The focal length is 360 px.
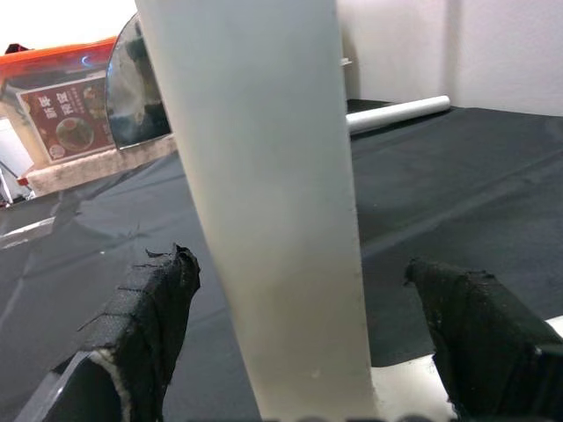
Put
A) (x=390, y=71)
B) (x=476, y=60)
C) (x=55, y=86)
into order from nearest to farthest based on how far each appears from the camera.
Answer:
(x=476, y=60) < (x=390, y=71) < (x=55, y=86)

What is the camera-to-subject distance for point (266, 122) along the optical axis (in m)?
0.078

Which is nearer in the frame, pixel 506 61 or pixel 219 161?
pixel 219 161

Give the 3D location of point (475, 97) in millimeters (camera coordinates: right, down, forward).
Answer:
(317, -187, 596)

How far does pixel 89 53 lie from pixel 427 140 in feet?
2.854

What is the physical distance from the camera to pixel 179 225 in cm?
42.1

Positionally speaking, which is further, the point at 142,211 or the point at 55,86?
the point at 55,86

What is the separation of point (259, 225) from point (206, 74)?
3.6 cm

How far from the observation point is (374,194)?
1.296 feet

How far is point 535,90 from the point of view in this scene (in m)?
0.509

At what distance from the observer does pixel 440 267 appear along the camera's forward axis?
3.62 inches

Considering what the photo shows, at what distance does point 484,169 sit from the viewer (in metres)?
0.395

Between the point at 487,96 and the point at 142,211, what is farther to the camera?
the point at 487,96

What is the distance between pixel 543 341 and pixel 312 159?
54mm

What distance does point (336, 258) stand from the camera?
0.091 meters

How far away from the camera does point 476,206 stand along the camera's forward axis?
33.0 cm

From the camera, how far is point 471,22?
0.557 m

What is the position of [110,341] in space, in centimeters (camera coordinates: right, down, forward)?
(-3.0, 2.2, 6.1)

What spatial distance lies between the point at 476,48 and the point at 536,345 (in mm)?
632

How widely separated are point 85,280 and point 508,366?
0.373 meters

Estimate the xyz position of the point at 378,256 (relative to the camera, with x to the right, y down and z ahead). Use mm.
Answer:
(76, 38, 291)

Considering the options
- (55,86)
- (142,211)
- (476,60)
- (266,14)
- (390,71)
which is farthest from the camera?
(55,86)
